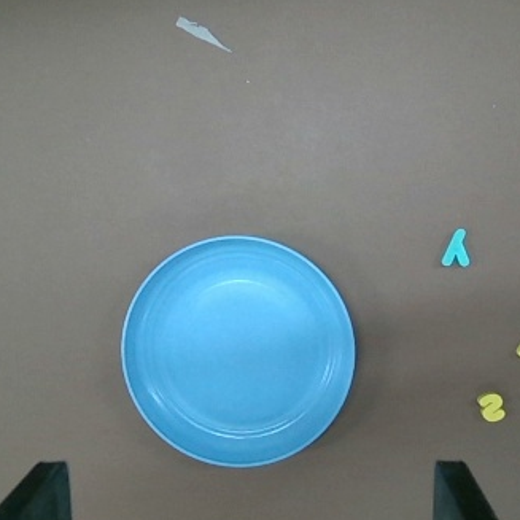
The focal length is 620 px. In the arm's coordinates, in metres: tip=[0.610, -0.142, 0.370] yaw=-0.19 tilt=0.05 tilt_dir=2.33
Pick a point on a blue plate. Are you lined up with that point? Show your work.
Blue plate: at (239, 350)
Spot straight below the gripper: (297, 287)
Offset right in the picture ≈ -0.053 m
Offset up in the picture ≈ -0.055 m
Picture right, in the arm's axes = (cos(yaw), sin(yaw)) = (cos(-0.19), sin(-0.19)) = (0.982, -0.189)
Picture up, in the arm's axes = (-sin(yaw), cos(yaw)) = (0.189, 0.982)
Move = offset right · picture right + offset up · picture up = -0.053 · (0.982, -0.189) + (-0.055) · (0.189, 0.982) = (-0.062, -0.044) m
Target = tip + move = (0.610, -0.142) + (-0.062, -0.044) = (0.548, -0.186) m
Distance to move = √((-0.062)² + (-0.044)²) = 0.076 m
Lined up (within 0.02 m)? 0.076 ≥ 0.02, so no
